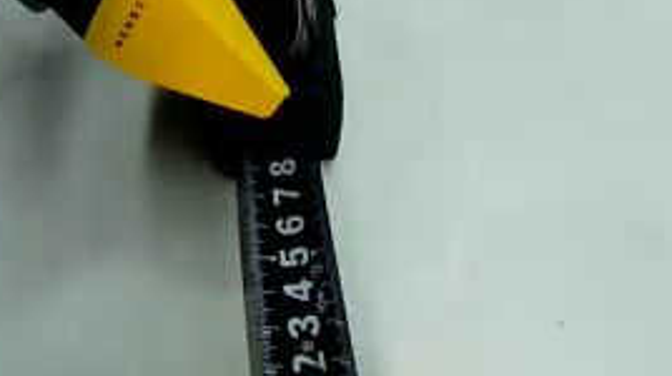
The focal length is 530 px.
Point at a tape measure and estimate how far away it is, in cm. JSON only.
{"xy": [302, 359], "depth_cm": 12.0}
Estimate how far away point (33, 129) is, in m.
0.20
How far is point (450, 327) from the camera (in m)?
0.14
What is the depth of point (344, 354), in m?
0.12
